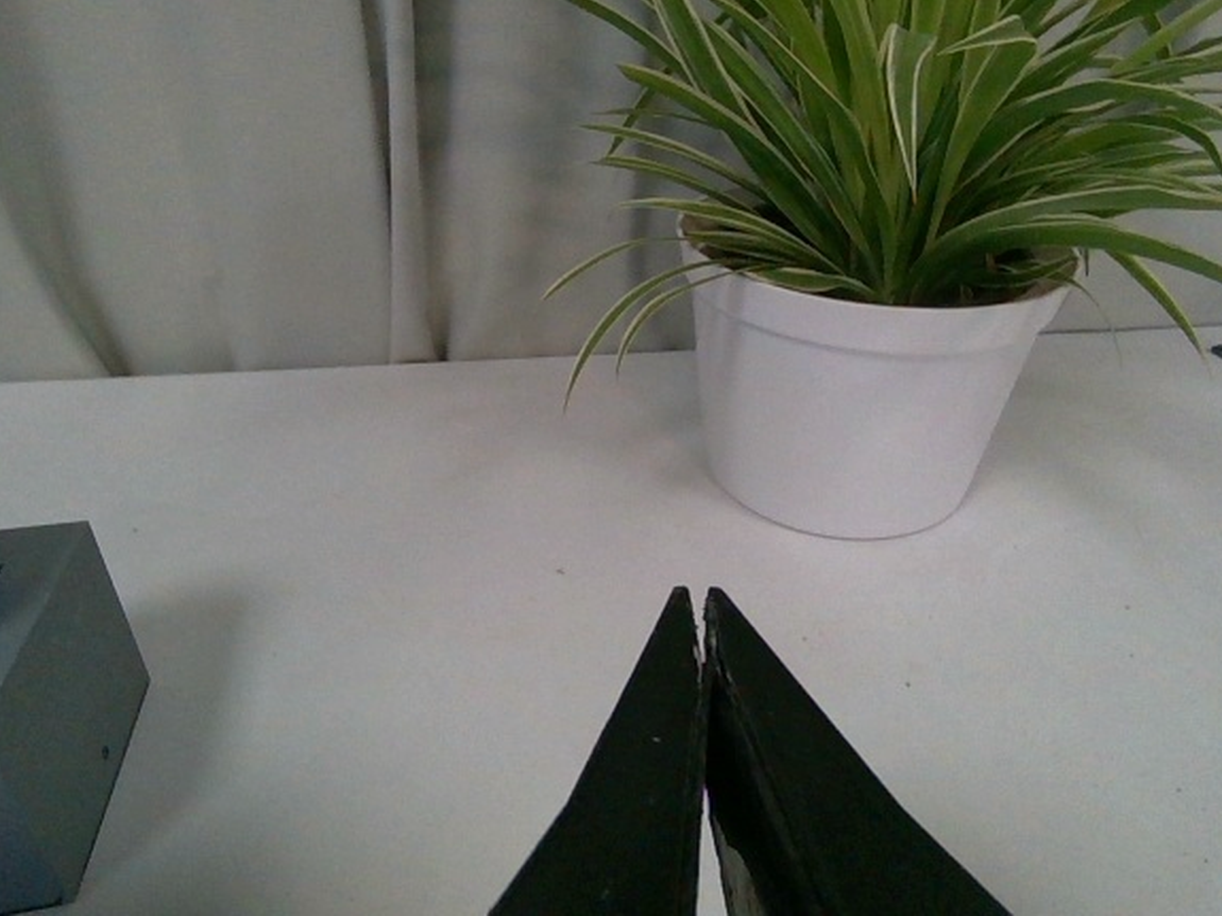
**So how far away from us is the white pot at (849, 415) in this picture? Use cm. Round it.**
Approximately 37 cm.

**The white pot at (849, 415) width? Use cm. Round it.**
Approximately 14 cm.

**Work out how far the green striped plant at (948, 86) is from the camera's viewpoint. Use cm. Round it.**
Approximately 31 cm.

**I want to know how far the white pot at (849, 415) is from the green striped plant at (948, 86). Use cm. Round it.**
Approximately 14 cm.

